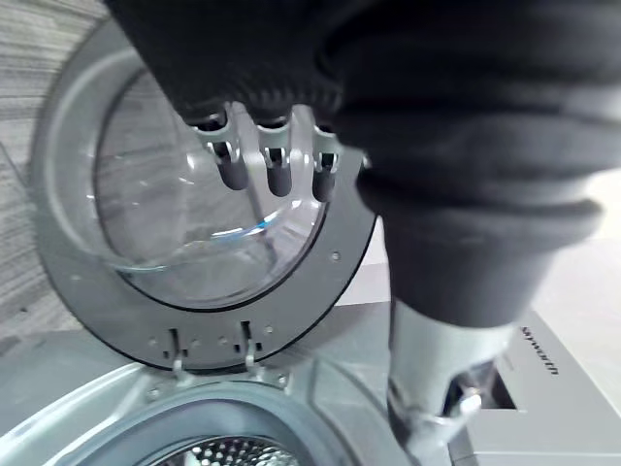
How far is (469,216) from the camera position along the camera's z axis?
5.2 cm

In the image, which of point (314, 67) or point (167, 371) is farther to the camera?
point (167, 371)

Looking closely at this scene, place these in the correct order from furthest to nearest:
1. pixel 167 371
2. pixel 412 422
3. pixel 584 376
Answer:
pixel 167 371, pixel 584 376, pixel 412 422

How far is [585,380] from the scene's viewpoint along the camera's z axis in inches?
10.17

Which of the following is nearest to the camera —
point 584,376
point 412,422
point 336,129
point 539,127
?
point 539,127

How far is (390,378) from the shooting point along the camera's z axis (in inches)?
3.60

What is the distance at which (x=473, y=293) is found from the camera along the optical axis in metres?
0.061

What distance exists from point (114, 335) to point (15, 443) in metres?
0.159

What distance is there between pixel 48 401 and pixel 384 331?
405 mm

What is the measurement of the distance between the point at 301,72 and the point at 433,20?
0.103 ft

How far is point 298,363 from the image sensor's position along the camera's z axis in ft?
1.120

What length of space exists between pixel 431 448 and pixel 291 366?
0.265m

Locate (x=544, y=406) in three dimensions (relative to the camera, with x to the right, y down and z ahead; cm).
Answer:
(18.6, 13.4, 24.3)

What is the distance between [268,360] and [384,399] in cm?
13.6

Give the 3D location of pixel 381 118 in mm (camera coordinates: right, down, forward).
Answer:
(12, -23, 55)

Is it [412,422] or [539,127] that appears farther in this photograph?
[412,422]

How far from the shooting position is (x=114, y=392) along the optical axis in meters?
0.344

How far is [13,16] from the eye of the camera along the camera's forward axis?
0.587 meters

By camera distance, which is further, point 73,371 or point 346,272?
point 73,371

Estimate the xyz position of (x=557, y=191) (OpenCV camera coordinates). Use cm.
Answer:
(3.9, -0.8, 4.9)

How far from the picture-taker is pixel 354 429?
10.73 inches

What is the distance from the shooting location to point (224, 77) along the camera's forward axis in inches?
2.90

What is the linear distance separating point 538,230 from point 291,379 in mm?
327
